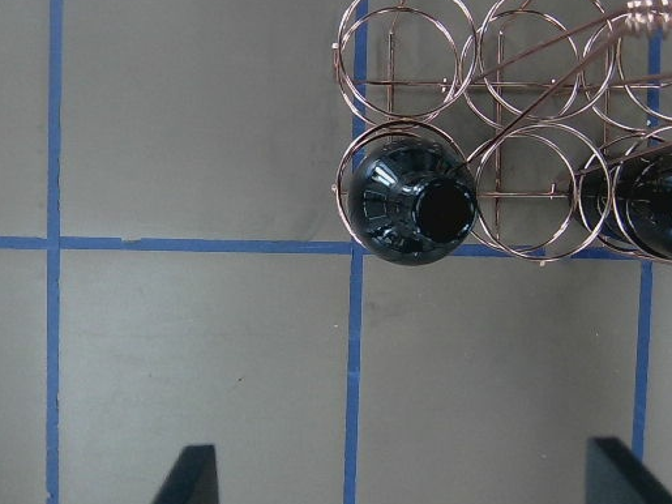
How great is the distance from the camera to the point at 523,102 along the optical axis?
478 mm

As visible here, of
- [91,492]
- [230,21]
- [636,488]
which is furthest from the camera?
[91,492]

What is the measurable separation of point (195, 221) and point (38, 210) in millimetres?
125

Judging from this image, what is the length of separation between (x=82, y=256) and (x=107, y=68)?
151 mm

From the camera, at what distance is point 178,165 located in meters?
0.48

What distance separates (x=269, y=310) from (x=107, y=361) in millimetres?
137

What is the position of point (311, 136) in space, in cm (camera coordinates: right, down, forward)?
(-2.0, -9.3, 48.1)

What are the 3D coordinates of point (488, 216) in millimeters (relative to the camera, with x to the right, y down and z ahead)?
(123, -29, 483)

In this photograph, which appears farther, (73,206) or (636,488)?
(73,206)

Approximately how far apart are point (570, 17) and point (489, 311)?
24.5cm

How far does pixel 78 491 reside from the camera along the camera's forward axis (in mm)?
509

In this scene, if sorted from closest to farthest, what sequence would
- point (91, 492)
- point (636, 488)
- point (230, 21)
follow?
1. point (636, 488)
2. point (230, 21)
3. point (91, 492)

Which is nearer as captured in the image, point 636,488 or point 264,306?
point 636,488

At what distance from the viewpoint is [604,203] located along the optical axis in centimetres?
39.0

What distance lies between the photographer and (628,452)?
13.4 centimetres

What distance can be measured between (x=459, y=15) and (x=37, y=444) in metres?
0.49

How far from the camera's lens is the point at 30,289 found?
1.626ft

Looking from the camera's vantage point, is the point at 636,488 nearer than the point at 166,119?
Yes

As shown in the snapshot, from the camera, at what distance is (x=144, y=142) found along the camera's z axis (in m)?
0.48

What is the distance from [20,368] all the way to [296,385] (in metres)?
0.22

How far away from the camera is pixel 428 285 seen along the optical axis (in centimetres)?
48.9

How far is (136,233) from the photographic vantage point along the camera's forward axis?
1.608 feet

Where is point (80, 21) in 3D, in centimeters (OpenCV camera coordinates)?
(-20.2, -18.2, 47.7)
